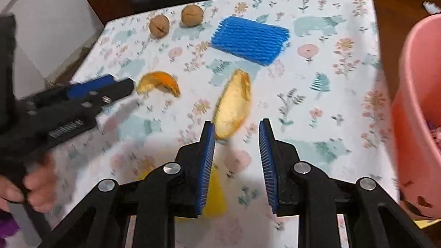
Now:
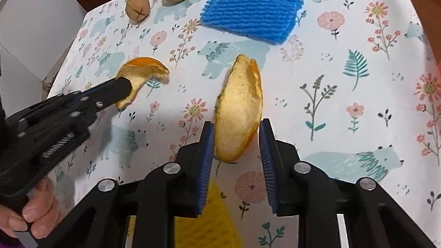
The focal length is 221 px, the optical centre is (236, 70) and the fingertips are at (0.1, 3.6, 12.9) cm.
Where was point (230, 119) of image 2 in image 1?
[225, 113]
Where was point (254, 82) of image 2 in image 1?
[245, 88]
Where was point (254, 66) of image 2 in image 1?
[246, 78]
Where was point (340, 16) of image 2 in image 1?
[315, 48]
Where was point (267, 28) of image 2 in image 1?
[260, 53]
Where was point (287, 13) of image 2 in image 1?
[275, 43]
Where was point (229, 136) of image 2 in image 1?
[223, 124]
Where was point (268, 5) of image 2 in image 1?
[262, 36]
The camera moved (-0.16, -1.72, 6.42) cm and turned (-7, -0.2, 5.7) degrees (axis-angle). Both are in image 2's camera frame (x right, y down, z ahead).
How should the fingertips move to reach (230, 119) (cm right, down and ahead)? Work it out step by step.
Same point in image 1: (225, 113)
Lens distortion: small
With the camera's turn undone = (225, 113) rotated by (7, 0.2, -5.7) degrees = (229, 86)
Disparity in y = 86 - 119 = -33 px
Pixels from centre = 86 - 70 = 16 px
Depth = (focal length × move down - pixels from centre × move ahead) / disparity = (221 × (-1.72) - 16 × 6.42) / (-33) = (-380.12 - 102.72) / (-33) = -482.84 / (-33) = 14.6 cm
Right of the camera = (x - centre x) × depth / focal length = (230 - 236) × 14.6 / 221 = -0.4 cm
Down from the camera = (y - centre y) × depth / focal length = (119 - 70) × 14.6 / 221 = 3.2 cm
Offset = (right, down, depth) - fingertips = (-0.4, 3.2, 14.6) - (0.1, 3.6, 12.9) = (-0.5, -0.4, 1.7) cm
Between the fingers? no
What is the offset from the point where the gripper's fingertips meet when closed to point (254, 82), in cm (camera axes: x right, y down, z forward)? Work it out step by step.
Same point in image 1: (245, 88)
Lens distortion: small
With the camera's turn undone = (245, 88) rotated by (7, 0.2, -5.7) degrees = (246, 60)
Disparity in y = 60 - 82 = -22 px
Pixels from centre = 60 - 70 = -10 px
Depth = (focal length × move down - pixels from centre × move ahead) / disparity = (221 × (-1.72) - (-10) × 6.42) / (-22) = (-380.12 - (-64.2)) / (-22) = -315.92 / (-22) = 14.4 cm
Right of the camera = (x - centre x) × depth / focal length = (254 - 236) × 14.4 / 221 = 1.2 cm
Down from the camera = (y - centre y) × depth / focal length = (82 - 70) × 14.4 / 221 = 0.8 cm
Offset = (right, down, depth) - fingertips = (1.2, 0.8, 14.4) - (0.1, 3.6, 12.9) = (1.1, -2.8, 1.5) cm
Between the fingers? no
